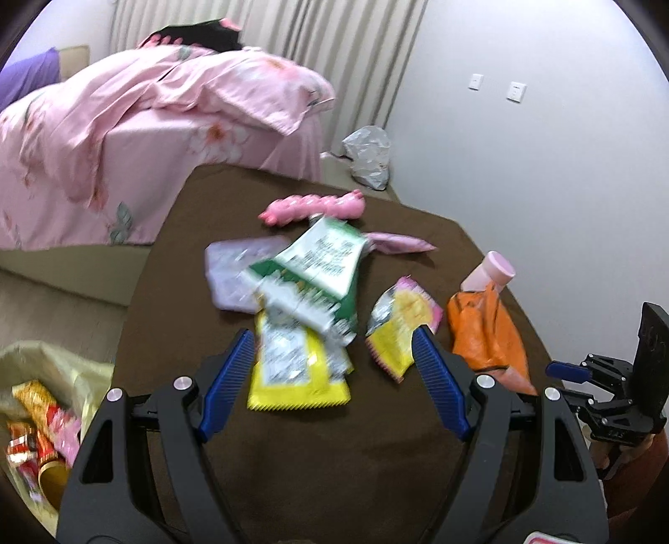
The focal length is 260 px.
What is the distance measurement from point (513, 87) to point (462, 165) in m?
0.472

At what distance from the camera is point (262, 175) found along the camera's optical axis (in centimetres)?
36.1

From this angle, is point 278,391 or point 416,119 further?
point 416,119

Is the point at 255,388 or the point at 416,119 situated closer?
the point at 255,388

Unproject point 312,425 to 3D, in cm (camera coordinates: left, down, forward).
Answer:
(1.2, 10.2, 14.3)

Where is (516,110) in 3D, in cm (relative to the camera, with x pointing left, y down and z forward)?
(-70.9, -60.1, 65.3)

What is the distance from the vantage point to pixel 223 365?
8.3 cm

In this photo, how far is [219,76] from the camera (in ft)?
0.964

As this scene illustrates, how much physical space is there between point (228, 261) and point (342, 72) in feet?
6.884

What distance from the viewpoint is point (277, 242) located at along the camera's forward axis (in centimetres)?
22.9

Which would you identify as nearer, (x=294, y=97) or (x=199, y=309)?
(x=199, y=309)

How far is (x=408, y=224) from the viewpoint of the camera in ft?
1.344

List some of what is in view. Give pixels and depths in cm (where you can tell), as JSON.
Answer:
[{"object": "pink bed", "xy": [146, 126], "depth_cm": 31.2}, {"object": "brown table", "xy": [292, 460], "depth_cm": 12.1}, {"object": "purple pouch", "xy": [233, 268], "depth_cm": 20.4}, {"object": "yellow-pink wrapper", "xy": [401, 322], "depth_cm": 21.4}, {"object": "pink packet", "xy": [397, 243], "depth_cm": 32.5}, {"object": "trash bag", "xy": [37, 402]}]

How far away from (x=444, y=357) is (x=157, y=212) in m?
0.527

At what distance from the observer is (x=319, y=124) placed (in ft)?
1.617

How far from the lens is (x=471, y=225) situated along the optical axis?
981mm

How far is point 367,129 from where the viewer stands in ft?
5.557

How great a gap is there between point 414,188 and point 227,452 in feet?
5.191
